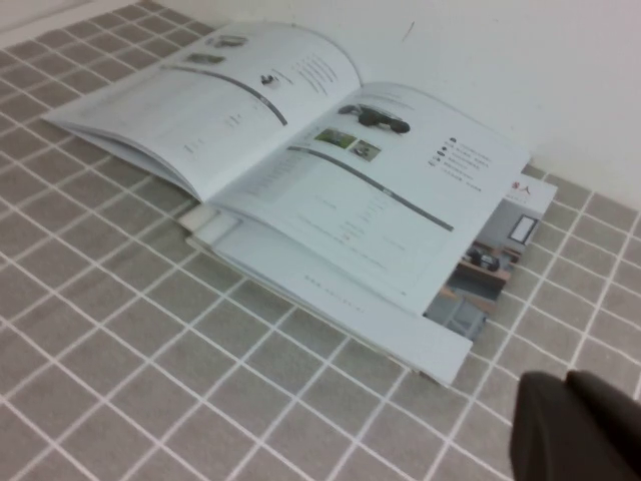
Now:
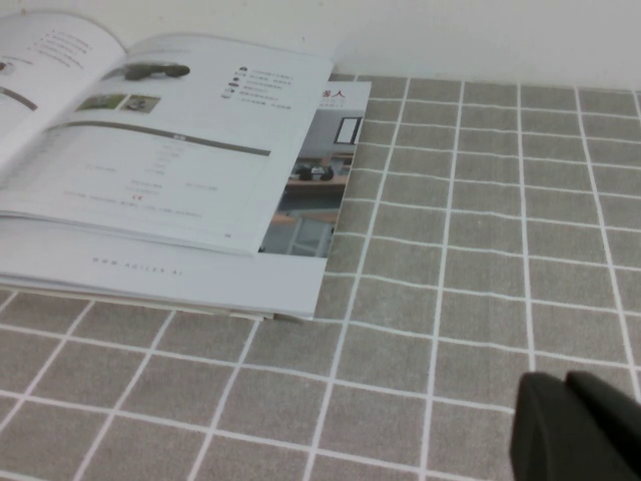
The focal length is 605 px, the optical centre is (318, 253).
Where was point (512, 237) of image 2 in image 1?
[628, 382]
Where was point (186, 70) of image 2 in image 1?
[407, 128]
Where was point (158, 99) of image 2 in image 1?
[379, 150]
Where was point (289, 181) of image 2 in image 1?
[461, 261]
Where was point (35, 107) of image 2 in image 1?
[285, 123]
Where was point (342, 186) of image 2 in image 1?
[503, 281]
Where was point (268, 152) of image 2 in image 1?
[452, 228]
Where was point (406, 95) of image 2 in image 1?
[584, 208]
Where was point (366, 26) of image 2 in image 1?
[571, 139]
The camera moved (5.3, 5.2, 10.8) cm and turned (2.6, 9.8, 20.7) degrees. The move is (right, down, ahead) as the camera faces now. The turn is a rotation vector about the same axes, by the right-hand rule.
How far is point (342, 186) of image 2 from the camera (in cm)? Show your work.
Same point in image 1: (503, 281)
Lens distortion: small
With the camera's turn undone = (503, 281) rotated by (-2.6, -9.8, -20.7) degrees = (400, 260)
Shift in y = 260 - 186 = 74 px
Pixels from centre = 260 - 253 = 7 px
Depth = (focal length * move down - pixels from centre * move ahead) / shift = (605 * 5.2 - 7 * 10.8) / 74 = (3146 - 75.6) / 74 = 3070.4 / 74 = 41.5 cm
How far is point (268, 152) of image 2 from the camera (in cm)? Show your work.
Same point in image 1: (452, 228)
Lens distortion: small
With the camera's turn undone = (452, 228) rotated by (-2.6, -9.8, -20.7) degrees = (336, 229)
Shift in y = 229 - 152 = 77 px
Pixels from centre = 229 - 253 = -24 px
Depth = (focal length * move down - pixels from centre * move ahead) / shift = (605 * 5.2 - (-24) * 10.8) / 77 = (3146 - (-259.2)) / 77 = 3405.2 / 77 = 44.2 cm
